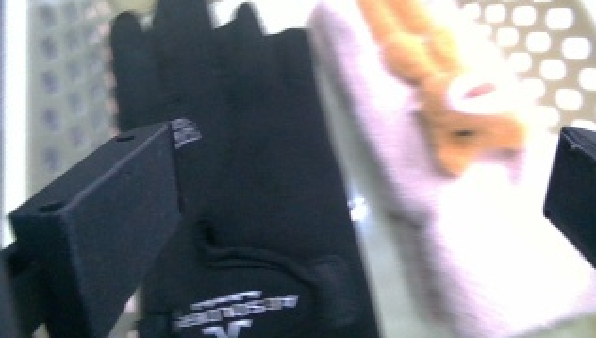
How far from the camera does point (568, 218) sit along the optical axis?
82 millimetres

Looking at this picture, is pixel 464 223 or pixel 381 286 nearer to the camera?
pixel 464 223

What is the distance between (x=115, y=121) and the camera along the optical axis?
0.644 feet

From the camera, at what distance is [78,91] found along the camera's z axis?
0.560 feet

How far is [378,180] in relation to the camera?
0.641 ft

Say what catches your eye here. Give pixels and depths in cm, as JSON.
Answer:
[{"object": "black glove", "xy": [249, 210], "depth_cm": 16.6}, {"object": "pink glove", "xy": [464, 238], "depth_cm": 15.3}]

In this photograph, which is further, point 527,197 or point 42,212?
point 527,197

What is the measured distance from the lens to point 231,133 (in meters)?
0.180

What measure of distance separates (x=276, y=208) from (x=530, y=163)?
0.345 feet

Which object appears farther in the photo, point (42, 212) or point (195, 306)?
point (195, 306)

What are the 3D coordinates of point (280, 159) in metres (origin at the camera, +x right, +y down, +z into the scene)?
(-0.007, -0.004, 0.175)

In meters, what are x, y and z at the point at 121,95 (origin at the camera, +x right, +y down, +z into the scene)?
(-0.081, -0.034, 0.196)

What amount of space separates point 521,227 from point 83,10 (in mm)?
211

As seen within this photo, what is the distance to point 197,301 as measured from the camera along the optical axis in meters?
0.152

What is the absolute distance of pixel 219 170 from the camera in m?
0.174

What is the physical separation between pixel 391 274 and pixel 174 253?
92 mm

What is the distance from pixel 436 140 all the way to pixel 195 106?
0.106 m

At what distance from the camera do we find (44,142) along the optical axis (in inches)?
5.48
